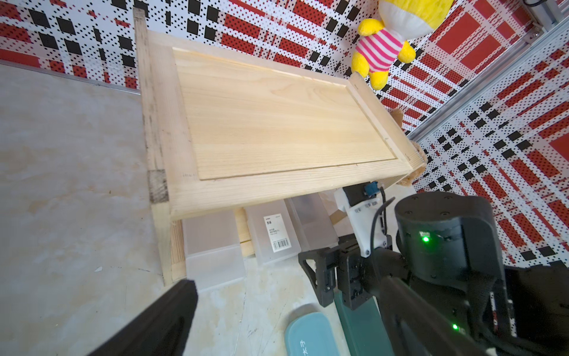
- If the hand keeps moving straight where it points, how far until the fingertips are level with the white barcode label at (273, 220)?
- 20.3 centimeters
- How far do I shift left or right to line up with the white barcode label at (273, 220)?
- Left: 2.3 centimeters
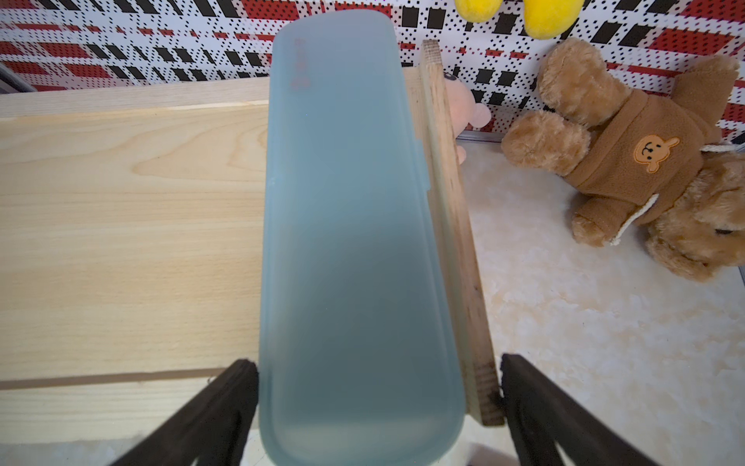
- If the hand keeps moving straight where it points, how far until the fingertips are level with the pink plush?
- 31.1 centimeters
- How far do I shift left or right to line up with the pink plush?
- Right: 11.9 centimeters
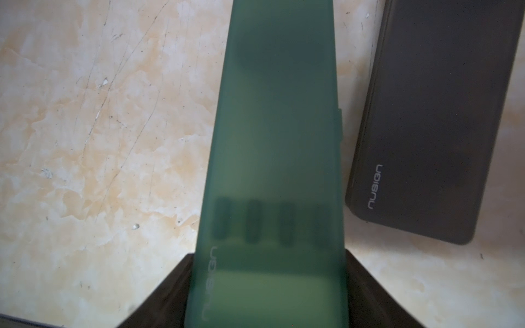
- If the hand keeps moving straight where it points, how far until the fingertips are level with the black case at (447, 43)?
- 6.9 centimeters
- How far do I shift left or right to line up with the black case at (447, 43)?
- Right: 11.2 centimeters
